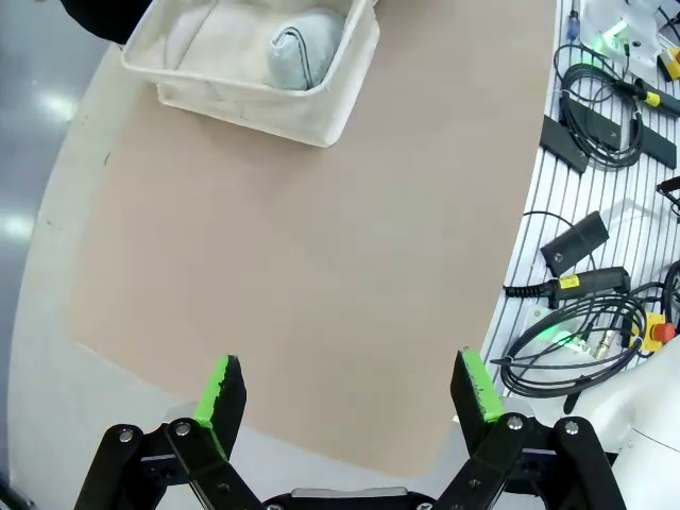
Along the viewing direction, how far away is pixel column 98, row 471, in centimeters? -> 7.5 centimeters
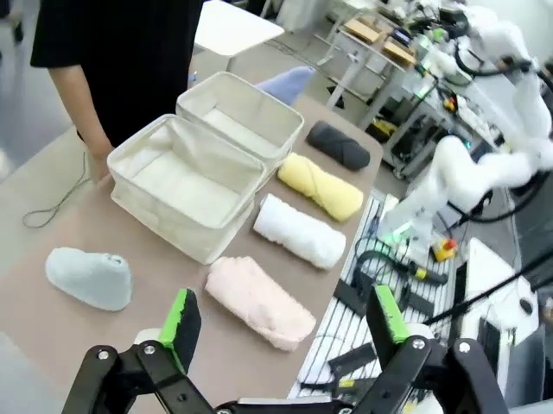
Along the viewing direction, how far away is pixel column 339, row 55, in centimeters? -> 386.3 centimeters
